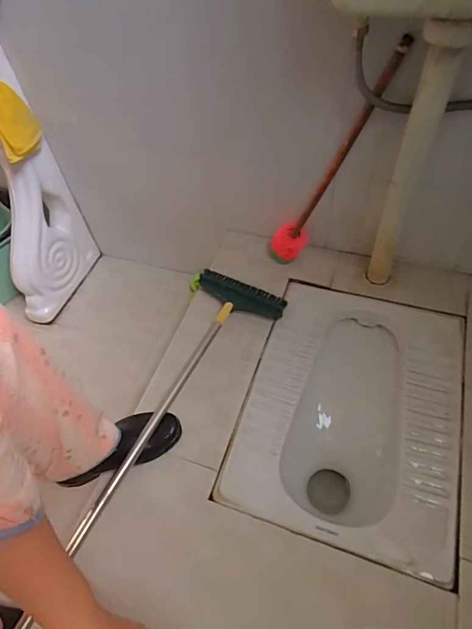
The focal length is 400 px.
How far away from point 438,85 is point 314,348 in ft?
1.691

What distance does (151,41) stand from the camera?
2.427ft

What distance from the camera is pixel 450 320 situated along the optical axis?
0.891 metres

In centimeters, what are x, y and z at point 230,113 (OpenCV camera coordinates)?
(-1.3, -50.2, 99.7)

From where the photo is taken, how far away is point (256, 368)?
2.769ft

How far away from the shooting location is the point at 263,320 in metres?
0.897

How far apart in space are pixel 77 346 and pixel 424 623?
1036mm

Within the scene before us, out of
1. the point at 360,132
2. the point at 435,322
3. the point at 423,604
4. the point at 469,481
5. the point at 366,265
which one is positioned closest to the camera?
the point at 423,604

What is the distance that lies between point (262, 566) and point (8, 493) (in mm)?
491

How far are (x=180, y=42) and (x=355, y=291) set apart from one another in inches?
25.26

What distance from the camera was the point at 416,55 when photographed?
0.619 m

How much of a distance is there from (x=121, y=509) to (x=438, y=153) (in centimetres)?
86.1

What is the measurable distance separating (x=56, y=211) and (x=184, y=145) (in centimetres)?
44.6

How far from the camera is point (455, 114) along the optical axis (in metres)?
0.676

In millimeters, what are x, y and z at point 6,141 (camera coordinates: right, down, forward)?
(-539, -406, 936)

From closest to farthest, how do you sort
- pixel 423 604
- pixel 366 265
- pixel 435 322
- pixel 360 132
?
pixel 423 604
pixel 360 132
pixel 435 322
pixel 366 265

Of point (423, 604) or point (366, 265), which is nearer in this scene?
point (423, 604)

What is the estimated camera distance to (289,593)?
61.9 centimetres

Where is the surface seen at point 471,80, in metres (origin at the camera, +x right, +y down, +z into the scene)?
(0.357, -0.356, 0.606)

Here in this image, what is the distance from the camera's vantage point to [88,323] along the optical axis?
1.253m

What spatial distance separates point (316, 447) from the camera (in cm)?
88.5

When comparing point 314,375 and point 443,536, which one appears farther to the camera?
point 314,375
